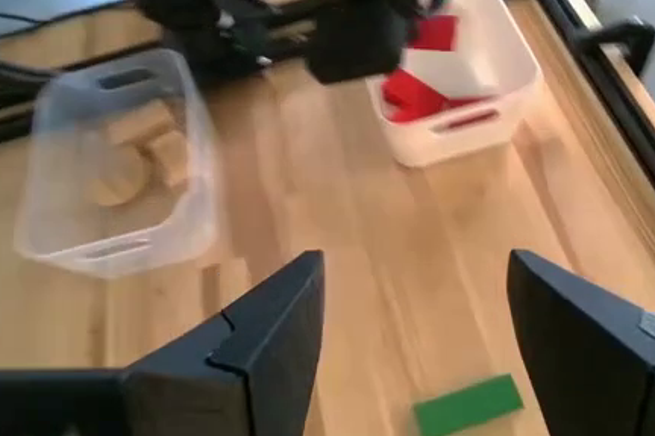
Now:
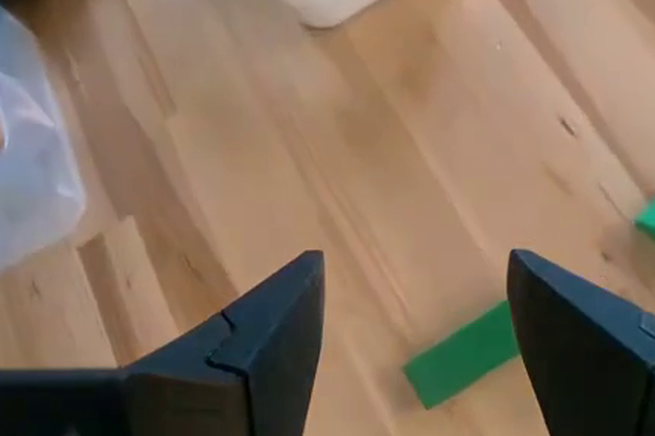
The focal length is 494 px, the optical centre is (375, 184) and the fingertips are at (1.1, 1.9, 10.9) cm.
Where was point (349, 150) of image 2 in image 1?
[408, 253]
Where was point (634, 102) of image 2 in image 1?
[606, 270]
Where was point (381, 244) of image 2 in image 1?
[415, 322]
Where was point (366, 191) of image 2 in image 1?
[414, 284]
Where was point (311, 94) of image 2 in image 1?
[391, 207]
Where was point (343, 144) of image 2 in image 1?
[405, 248]
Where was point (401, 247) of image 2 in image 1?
[429, 327]
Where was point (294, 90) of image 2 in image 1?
[380, 201]
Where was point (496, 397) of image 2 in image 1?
out of view
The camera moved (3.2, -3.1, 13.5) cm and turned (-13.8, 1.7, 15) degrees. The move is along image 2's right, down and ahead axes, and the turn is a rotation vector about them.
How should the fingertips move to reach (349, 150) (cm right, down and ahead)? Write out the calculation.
In image 1: (408, 253)
Lens distortion: small
Without the rotation = (408, 253) rotated by (13.8, -1.7, -15) degrees = (394, 126)
Parallax in x = 394 - 349 = 45 px
Pixels from centre = 394 - 375 = 19 px
Depth = (focal length · move right - pixels from centre · move ahead) / parallax = (494 · 3.2 - 19 · 13.5) / 45 = (1580.8 - 256.5) / 45 = 1324.3 / 45 = 29.4 cm
Right of the camera = (x - centre x) · depth / focal length = (349 - 375) · 29.4 / 494 = -1.5 cm
Down from the camera = (y - centre y) · depth / focal length = (150 - 184) · 29.4 / 494 = -2.0 cm
From the fingertips = (right, down, depth) - fingertips = (-1.5, -2.0, 29.4) - (1.1, 1.9, 10.9) = (-2.6, -3.9, 18.5) cm
Between the fingers? no
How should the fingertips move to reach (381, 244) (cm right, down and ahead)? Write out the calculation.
In image 1: (415, 322)
Lens distortion: small
Without the rotation = (415, 322) rotated by (13.8, -1.7, -15) degrees = (417, 188)
Parallax in y = 188 - 244 = -56 px
Pixels from centre = 188 - 184 = 4 px
Depth = (focal length · move down - pixels from centre · move ahead) / parallax = (494 · (-3.1) - 4 · 13.5) / (-56) = (-1531.4 - 54) / (-56) = -1585.4 / (-56) = 28.3 cm
Right of the camera = (x - centre x) · depth / focal length = (381 - 375) · 28.3 / 494 = 0.3 cm
Down from the camera = (y - centre y) · depth / focal length = (244 - 184) · 28.3 / 494 = 3.4 cm
From the fingertips = (right, down, depth) - fingertips = (0.3, 3.4, 28.3) - (1.1, 1.9, 10.9) = (-0.8, 1.5, 17.4) cm
Between the fingers? no
